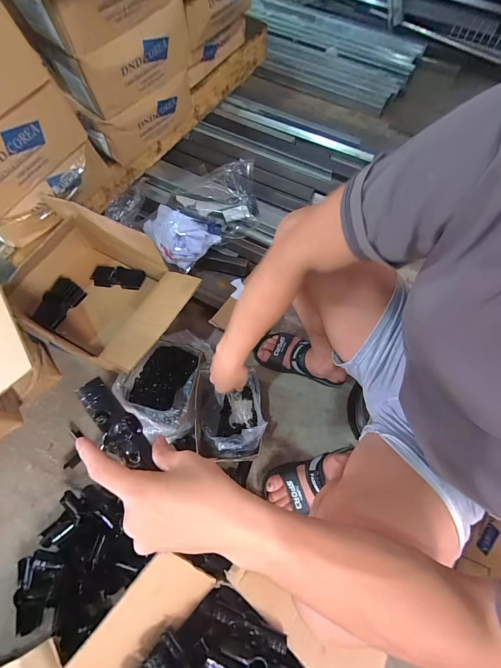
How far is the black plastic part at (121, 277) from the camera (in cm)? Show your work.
Edge pixels: (91, 275), (144, 280)
True size ≈ 15.1 cm
Size in the image = √((144 − 91)² + (280 − 275)²) = 53 px
Focal length ≈ 290 px
Distance = focal length × true size / size in the image = 290 × 15.1 / 53 = 82.6 cm
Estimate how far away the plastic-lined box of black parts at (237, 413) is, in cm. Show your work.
Edge pixels: (207, 364), (208, 458)
True size ≈ 22.7 cm
Size in the image = √((208 − 207)² + (458 − 364)²) = 94 px
Distance = focal length × true size / size in the image = 290 × 22.7 / 94 = 70.0 cm
